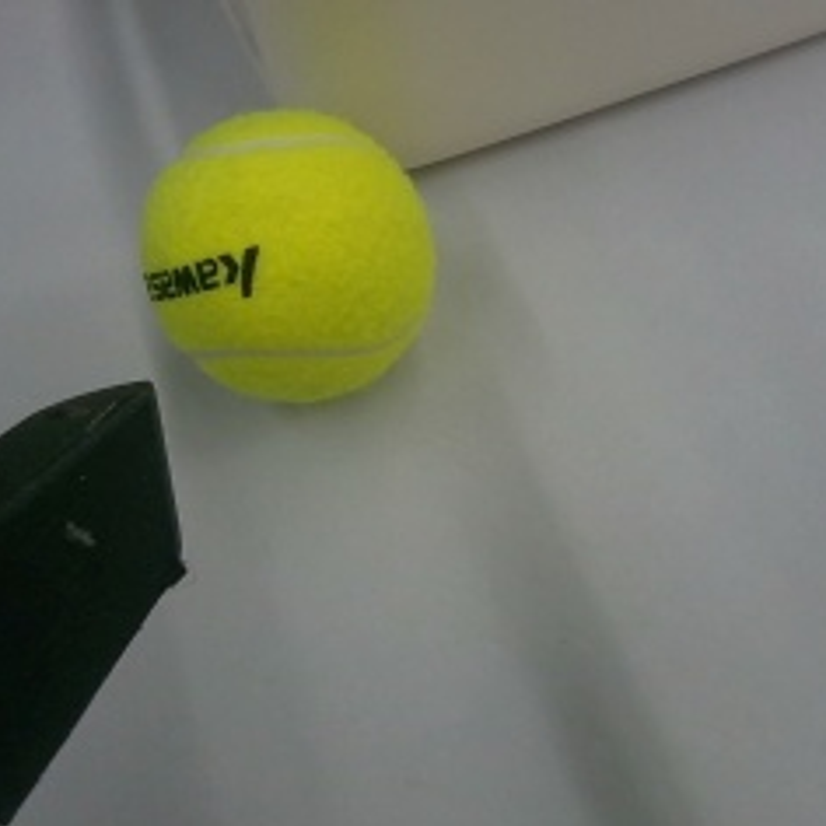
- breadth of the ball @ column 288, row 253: 6.3cm
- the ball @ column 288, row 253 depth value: 15.2cm
